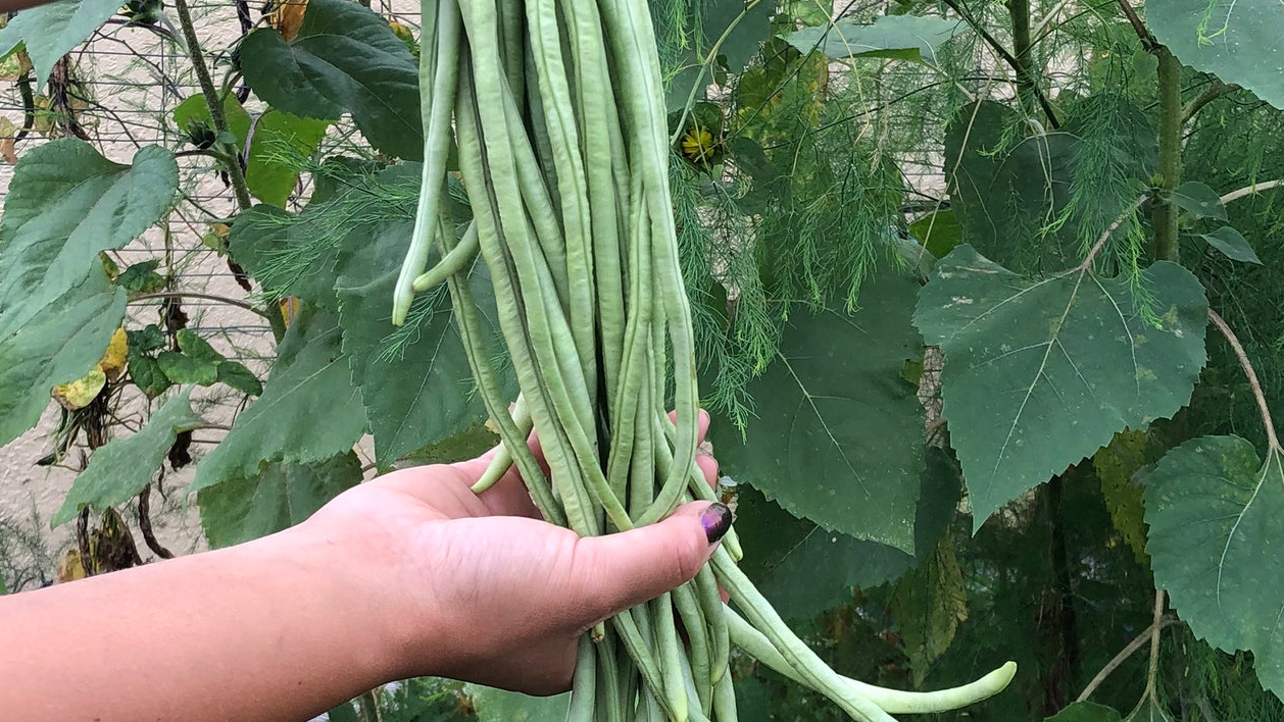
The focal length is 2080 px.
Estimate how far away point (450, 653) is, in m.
0.633
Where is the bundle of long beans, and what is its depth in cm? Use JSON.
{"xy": [586, 240], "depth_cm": 60.1}
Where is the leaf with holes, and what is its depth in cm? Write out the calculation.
Location: (1054, 364)
Opposite edges: (942, 397), (1205, 316)
Apparent span = √((1205 - 942)² + (397 - 316)²) = 275 px
Physical span ≈ 9.8 cm
Depth = focal length · physical span / apparent span = 2080 · 9.8 / 275 = 74.1 cm
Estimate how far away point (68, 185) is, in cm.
92.6
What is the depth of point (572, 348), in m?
0.603
